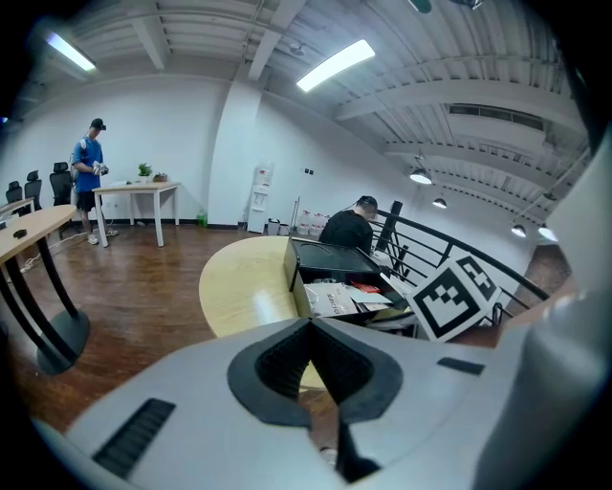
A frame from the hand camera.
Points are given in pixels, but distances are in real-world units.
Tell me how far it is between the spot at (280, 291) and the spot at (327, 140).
Roughly 348 centimeters.
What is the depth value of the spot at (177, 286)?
Roughly 99 centimeters.
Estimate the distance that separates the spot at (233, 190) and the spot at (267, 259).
Roughly 236 centimeters.
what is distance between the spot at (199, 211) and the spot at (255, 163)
Roughly 136 centimeters.
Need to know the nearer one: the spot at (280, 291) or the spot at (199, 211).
The spot at (280, 291).
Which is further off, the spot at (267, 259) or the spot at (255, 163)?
The spot at (255, 163).
